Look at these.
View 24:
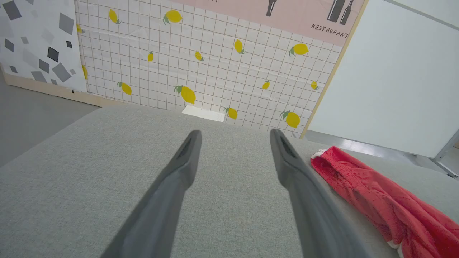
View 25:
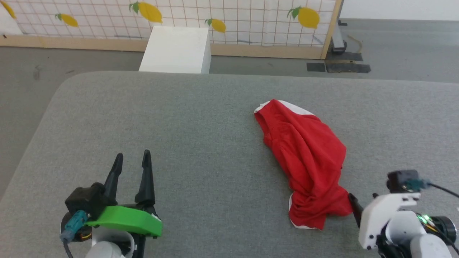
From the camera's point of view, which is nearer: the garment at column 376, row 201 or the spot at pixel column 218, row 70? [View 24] garment at column 376, row 201
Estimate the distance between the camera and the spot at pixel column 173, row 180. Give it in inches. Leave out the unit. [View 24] 2.9
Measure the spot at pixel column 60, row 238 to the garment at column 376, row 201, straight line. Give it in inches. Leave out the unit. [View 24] 15.9
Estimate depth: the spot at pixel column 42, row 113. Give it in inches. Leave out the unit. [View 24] 34.3
